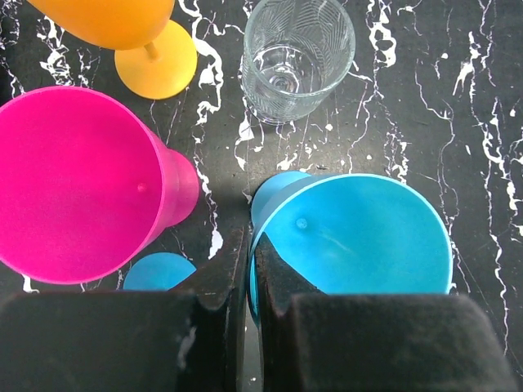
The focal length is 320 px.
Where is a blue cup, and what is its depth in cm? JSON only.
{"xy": [355, 233], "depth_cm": 17.5}
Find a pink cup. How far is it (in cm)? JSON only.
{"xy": [93, 187], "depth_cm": 20.6}
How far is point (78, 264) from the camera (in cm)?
15.0
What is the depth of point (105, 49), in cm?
29.1
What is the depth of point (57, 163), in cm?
17.5
